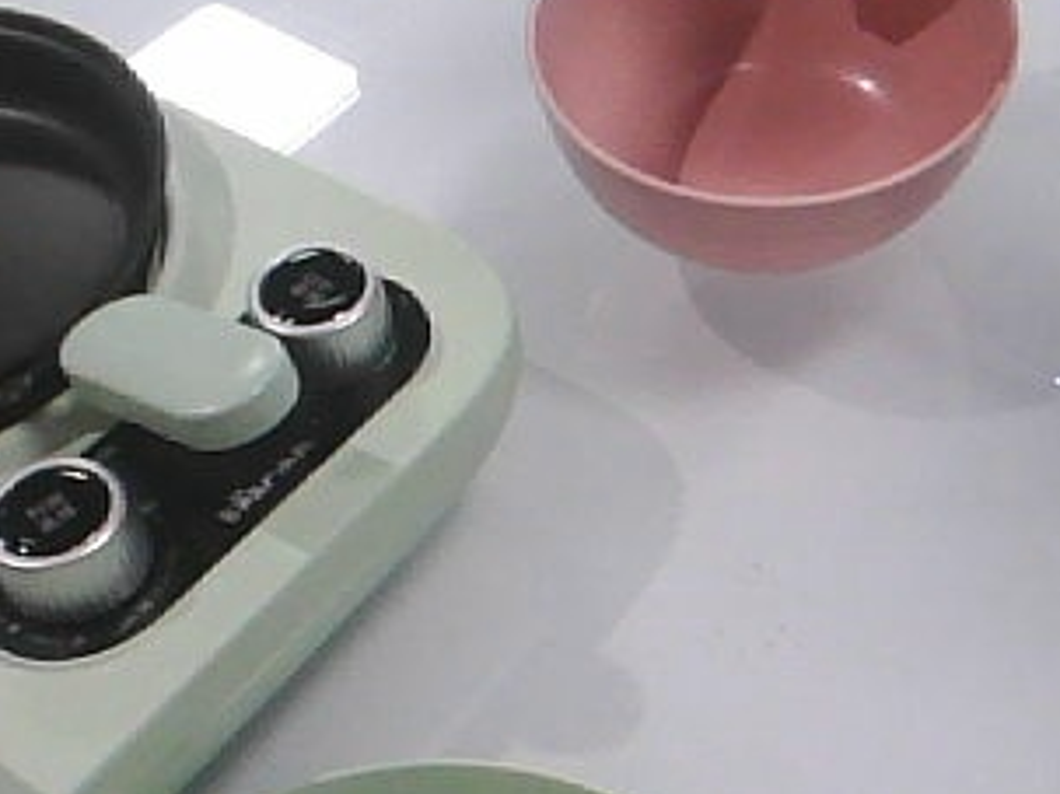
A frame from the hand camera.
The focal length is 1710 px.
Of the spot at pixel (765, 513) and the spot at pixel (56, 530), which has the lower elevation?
the spot at pixel (765, 513)
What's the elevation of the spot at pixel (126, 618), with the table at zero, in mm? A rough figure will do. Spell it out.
sixty-two millimetres
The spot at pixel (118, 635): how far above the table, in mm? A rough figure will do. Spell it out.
sixty-two millimetres
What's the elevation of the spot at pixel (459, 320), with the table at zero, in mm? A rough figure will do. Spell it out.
fifty-nine millimetres
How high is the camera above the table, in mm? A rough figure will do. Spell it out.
three hundred sixty-three millimetres
